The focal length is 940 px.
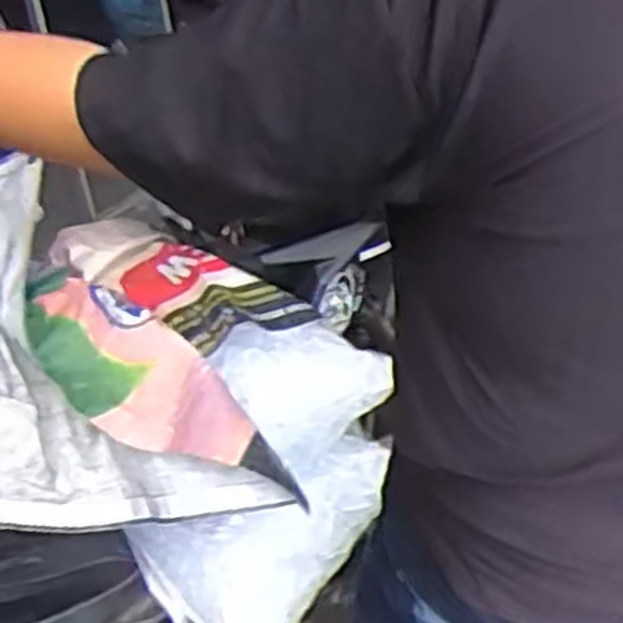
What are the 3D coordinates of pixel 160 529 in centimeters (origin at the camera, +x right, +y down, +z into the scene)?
(-20.5, 29.7, 130.1)

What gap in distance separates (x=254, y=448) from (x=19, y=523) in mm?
335

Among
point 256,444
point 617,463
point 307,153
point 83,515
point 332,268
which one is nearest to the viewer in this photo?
point 307,153

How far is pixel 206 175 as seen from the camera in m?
0.617

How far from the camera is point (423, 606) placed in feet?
3.215

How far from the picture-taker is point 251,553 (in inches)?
50.61

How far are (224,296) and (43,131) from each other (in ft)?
2.116

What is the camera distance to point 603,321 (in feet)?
1.987

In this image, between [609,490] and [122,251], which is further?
[122,251]

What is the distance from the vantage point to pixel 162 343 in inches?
47.73

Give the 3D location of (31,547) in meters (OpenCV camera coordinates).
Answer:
(-0.358, 0.302, 1.231)

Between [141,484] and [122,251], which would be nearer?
[141,484]

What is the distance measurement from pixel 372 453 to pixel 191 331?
313 millimetres

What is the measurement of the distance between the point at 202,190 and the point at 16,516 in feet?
2.398

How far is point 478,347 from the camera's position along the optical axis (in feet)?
2.183

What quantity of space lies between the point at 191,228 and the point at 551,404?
86.3 cm

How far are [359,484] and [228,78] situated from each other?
84.0cm

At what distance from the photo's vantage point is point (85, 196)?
218.0 cm

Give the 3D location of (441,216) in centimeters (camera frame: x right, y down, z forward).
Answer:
(8.3, -6.1, 59.4)

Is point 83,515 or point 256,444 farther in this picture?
point 83,515

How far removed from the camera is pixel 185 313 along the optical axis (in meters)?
1.286

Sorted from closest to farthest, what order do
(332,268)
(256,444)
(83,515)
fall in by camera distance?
(256,444), (83,515), (332,268)

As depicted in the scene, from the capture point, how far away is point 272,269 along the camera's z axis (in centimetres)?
136.6
